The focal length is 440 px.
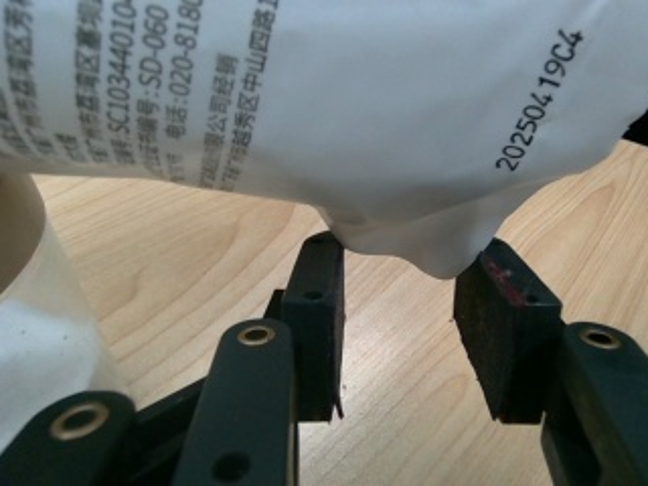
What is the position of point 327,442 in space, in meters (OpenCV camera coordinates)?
(0.001, 0.063, 0.138)

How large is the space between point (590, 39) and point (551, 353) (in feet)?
0.158

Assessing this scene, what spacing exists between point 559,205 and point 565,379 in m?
0.211

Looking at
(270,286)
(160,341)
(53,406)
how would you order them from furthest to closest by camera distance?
(270,286) → (160,341) → (53,406)

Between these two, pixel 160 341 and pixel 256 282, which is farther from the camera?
pixel 256 282

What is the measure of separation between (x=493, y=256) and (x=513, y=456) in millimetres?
86

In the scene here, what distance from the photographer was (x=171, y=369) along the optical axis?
0.157m

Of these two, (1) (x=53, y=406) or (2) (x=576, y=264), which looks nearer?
(1) (x=53, y=406)

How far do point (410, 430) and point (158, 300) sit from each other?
0.359ft

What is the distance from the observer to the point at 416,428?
5.56 inches

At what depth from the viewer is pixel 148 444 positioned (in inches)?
2.51

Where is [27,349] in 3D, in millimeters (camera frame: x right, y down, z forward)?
(-58, 21, 90)

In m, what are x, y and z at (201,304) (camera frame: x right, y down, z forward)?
(-0.049, 0.025, 0.181)

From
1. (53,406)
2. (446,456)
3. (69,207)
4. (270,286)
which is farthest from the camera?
(69,207)

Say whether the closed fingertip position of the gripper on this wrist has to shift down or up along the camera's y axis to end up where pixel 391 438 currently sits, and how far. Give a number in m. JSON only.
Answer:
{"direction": "down", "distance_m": 0.055}

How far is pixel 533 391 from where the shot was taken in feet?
0.240

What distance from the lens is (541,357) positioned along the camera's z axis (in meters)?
0.071

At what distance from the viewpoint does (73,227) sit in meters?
0.217

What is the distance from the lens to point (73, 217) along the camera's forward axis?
0.731ft

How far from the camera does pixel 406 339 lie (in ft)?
0.557

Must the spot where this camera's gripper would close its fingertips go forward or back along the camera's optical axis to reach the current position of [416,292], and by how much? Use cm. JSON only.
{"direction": "forward", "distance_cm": 7.7}

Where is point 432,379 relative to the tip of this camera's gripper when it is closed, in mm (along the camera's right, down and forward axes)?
(20, 42, 43)

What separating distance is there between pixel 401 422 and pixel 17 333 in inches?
4.28

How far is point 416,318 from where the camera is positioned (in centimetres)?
17.8

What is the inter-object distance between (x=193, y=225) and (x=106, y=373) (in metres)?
0.124

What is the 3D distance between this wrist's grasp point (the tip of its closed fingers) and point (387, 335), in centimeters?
6.5

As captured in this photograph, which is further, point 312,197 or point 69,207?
point 69,207
